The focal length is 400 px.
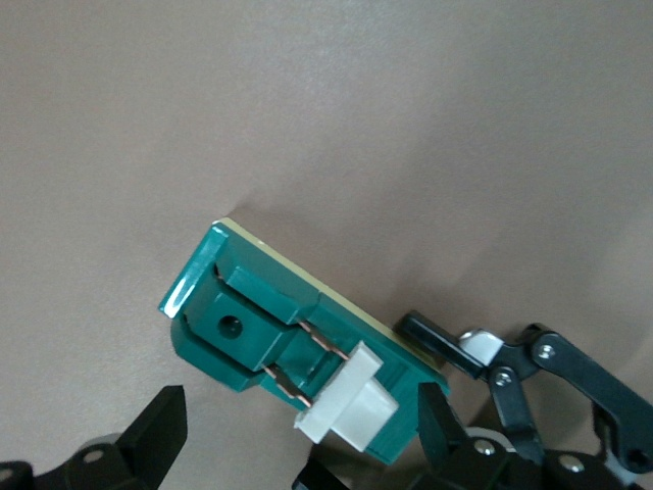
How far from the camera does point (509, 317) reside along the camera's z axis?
0.610ft

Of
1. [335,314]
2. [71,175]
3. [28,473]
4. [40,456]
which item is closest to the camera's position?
[28,473]

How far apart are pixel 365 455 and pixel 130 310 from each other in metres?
0.13

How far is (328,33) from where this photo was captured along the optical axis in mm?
165

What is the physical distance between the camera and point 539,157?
17.4cm

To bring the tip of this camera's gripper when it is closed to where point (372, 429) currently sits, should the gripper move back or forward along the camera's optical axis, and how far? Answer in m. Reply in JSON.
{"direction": "back", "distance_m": 0.023}

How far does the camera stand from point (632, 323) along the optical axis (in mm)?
187

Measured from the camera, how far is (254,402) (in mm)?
190

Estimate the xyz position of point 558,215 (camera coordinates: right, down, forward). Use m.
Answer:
(0.105, -0.014, 0.179)

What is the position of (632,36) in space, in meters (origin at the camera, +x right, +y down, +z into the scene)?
(0.129, -0.089, 0.167)

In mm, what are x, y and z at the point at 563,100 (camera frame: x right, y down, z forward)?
(102, -64, 171)

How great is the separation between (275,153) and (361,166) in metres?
0.04

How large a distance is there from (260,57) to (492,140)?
10.6 cm

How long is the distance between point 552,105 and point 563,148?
0.02 metres

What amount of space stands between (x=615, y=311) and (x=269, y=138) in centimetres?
18.1

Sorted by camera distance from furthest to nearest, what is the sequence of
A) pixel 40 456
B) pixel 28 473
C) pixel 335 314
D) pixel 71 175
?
pixel 40 456
pixel 71 175
pixel 335 314
pixel 28 473

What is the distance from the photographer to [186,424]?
0.492 ft

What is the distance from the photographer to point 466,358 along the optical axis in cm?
16.4

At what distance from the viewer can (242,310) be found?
0.13 meters

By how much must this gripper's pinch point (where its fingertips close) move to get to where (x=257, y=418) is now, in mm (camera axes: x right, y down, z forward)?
(-24, 24, 28)

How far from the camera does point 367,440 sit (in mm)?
141

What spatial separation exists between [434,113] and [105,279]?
0.540 feet

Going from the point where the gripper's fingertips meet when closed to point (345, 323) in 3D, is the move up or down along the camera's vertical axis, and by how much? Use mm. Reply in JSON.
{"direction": "up", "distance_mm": 31}

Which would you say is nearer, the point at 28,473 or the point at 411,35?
the point at 28,473

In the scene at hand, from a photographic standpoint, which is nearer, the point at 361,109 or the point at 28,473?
the point at 28,473

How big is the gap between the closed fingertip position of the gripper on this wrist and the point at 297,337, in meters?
0.03
